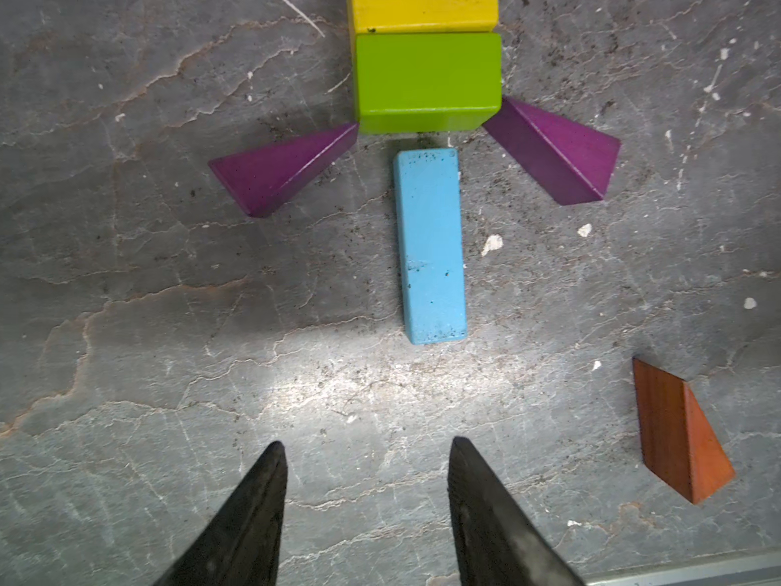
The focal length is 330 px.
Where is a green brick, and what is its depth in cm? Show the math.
Location: (427, 77)
Edge pixels: (356, 83), (500, 81)
Size in the image = sqrt((500 - 356)^2 + (83 - 81)^2) = 144 px
Actual size ≈ 6.1 cm
Distance = focal length * actual size / size in the image = 330 * 6.1 / 144 = 14.0 cm
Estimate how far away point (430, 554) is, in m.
0.190
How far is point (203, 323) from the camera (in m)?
0.166
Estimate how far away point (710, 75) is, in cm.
17.6
